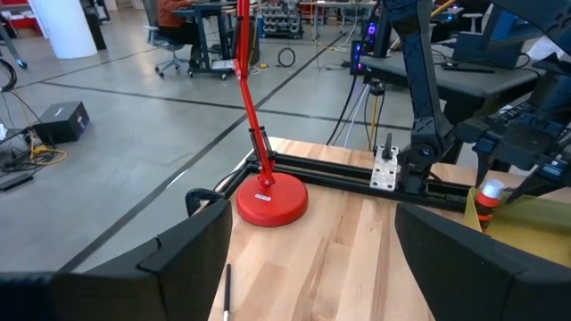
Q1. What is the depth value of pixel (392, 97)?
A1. 344.4 cm

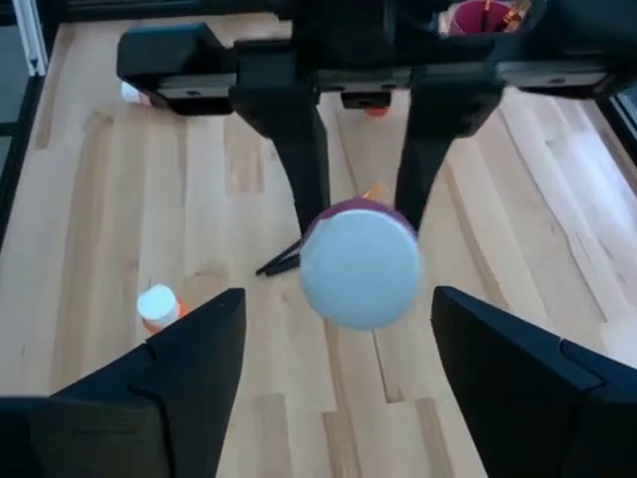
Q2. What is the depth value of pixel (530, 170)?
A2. 51.7 cm

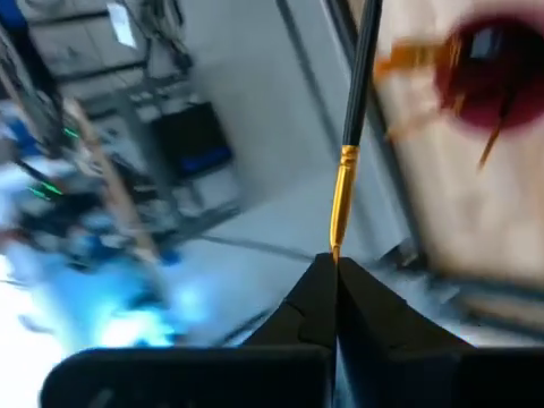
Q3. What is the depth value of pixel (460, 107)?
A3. 22.8 cm

